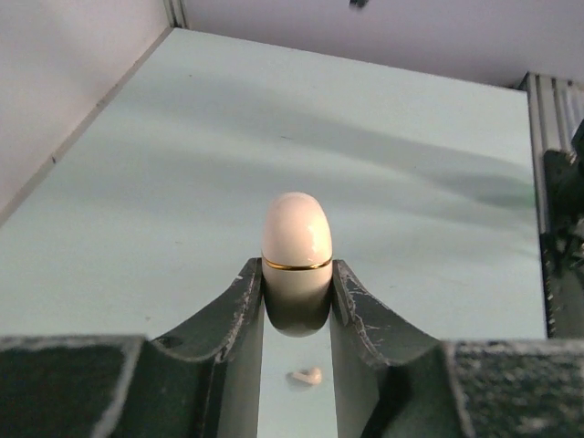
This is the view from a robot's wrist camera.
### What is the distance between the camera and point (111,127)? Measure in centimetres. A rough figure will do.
Somewhere near 65 centimetres.

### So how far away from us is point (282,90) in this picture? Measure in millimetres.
Roughly 700 millimetres.

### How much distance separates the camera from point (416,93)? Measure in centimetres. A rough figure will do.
70 centimetres from the camera.

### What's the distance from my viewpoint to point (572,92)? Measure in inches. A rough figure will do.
I'd estimate 28 inches.

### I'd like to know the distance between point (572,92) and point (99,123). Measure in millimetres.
I'd say 840 millimetres.

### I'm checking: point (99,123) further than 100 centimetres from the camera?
No.

